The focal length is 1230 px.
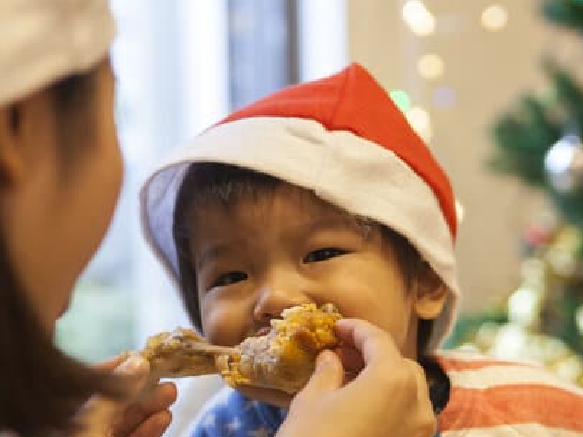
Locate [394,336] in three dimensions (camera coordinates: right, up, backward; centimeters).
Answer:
(9, -11, -112)

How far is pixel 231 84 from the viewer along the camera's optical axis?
92.1 inches

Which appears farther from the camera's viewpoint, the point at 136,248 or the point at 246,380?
the point at 136,248

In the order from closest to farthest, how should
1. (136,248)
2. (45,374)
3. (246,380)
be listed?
(45,374), (246,380), (136,248)

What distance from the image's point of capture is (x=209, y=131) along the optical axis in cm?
113

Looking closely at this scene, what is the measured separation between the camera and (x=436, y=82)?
2.49 meters

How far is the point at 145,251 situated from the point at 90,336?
19 centimetres

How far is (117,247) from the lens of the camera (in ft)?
7.48

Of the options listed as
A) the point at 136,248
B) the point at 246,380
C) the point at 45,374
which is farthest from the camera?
the point at 136,248

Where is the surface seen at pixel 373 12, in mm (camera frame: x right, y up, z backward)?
(158, 399, -2388)

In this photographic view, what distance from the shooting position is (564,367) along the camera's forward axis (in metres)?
2.34

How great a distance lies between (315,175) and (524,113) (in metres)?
1.41

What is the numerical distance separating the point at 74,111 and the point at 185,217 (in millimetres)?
417

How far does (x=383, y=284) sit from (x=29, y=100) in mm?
473

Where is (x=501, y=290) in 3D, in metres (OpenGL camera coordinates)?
(0.45, -0.16, -2.64)

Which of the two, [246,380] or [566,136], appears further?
[566,136]

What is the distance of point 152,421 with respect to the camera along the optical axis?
108 cm

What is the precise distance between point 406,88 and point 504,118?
0.22 metres

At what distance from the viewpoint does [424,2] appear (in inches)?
96.6

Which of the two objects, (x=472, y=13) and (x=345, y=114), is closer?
(x=345, y=114)

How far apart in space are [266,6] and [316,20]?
10 centimetres

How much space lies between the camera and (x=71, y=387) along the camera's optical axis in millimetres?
737

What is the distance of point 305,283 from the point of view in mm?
1066
